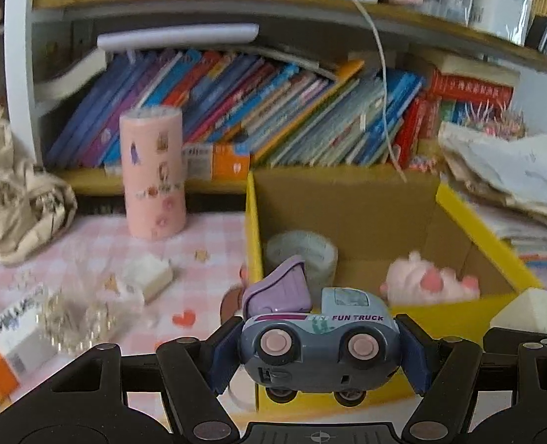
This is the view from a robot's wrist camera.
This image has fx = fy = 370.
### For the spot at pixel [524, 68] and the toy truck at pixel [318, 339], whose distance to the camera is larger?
The spot at pixel [524, 68].

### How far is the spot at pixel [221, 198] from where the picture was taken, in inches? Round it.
23 in.

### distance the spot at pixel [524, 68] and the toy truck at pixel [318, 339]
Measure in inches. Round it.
31 in.

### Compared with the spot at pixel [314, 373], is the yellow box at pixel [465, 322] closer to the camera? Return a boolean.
False

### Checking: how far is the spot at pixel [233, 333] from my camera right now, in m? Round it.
0.12 m.

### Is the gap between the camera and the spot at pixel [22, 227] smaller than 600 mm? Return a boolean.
True

